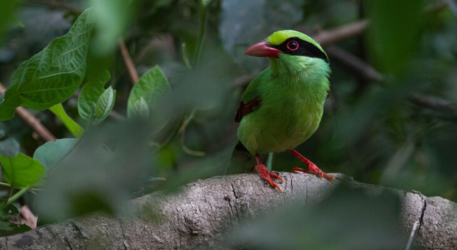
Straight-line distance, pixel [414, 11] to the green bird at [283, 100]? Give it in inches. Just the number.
13.0
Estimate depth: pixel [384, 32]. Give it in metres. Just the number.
0.281
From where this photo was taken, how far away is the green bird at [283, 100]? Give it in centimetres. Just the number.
61.0
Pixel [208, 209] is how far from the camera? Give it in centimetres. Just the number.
51.9
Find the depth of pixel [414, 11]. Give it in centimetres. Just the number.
28.2
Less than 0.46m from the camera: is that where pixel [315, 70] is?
No.
